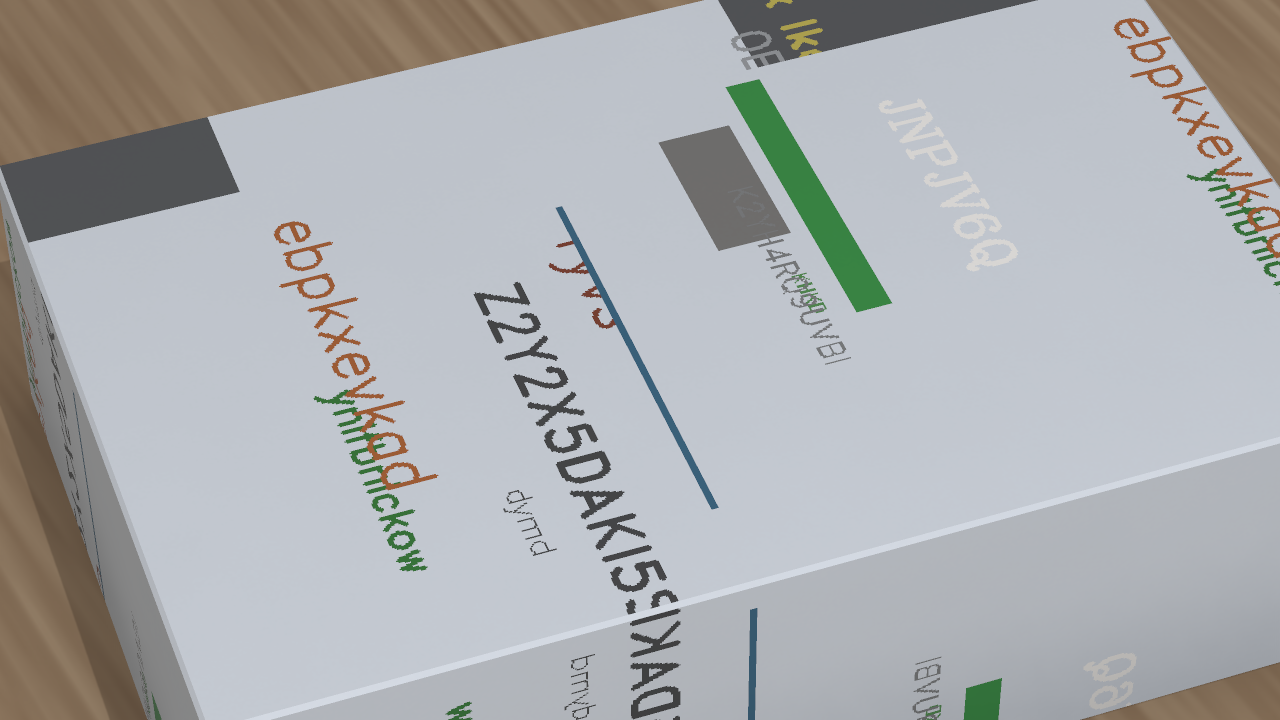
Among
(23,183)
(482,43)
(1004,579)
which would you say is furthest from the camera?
(482,43)

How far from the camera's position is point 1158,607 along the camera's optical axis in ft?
2.32

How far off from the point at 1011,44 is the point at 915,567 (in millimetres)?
133

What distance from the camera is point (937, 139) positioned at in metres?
0.74

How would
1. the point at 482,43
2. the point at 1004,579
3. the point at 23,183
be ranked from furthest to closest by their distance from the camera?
the point at 482,43
the point at 23,183
the point at 1004,579

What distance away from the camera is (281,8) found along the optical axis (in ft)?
2.86

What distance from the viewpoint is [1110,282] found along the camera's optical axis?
716 mm

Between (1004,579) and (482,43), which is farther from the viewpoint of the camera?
(482,43)

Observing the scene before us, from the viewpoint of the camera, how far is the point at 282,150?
2.438ft

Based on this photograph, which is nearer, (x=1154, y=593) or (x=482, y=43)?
(x=1154, y=593)

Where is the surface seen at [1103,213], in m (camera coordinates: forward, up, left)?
(0.729, 0.027, -0.085)

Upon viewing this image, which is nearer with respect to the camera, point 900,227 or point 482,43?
point 900,227

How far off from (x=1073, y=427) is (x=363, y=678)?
0.439ft

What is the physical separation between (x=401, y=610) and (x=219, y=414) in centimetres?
5.7

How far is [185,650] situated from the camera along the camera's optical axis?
65.4cm

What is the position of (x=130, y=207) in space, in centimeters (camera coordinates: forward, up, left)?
(73.2, 2.8, 9.4)

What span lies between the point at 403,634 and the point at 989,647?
0.359ft

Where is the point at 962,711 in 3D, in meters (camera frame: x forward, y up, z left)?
(0.707, -0.063, -0.058)

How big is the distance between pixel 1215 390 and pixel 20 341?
0.811 ft

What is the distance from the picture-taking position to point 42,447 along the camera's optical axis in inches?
30.48

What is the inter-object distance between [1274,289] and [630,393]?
0.391 feet

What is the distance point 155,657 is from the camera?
0.68 metres

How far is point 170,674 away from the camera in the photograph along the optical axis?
66.8 cm
